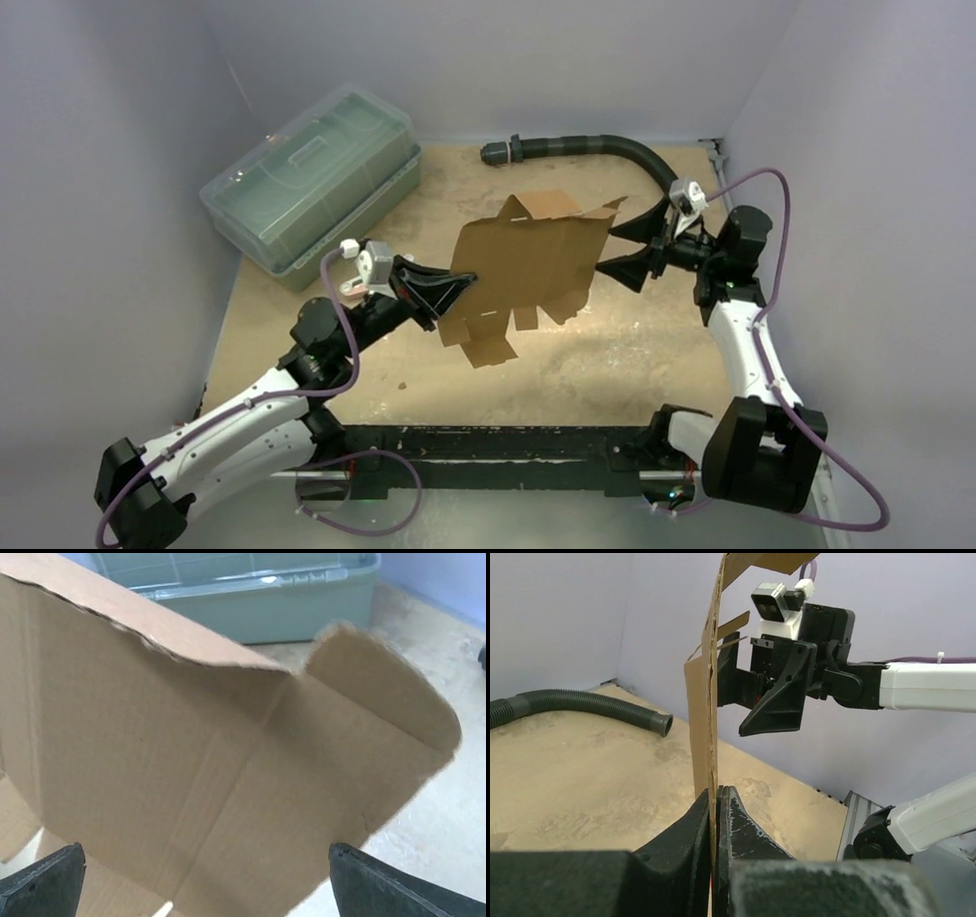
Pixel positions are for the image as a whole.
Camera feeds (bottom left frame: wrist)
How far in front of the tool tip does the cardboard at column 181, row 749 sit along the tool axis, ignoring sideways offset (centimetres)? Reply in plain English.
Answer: About 2.8cm, forward only.
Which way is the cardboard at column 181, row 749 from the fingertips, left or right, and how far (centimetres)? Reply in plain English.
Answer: For the cardboard at column 181, row 749: 0.9cm left.
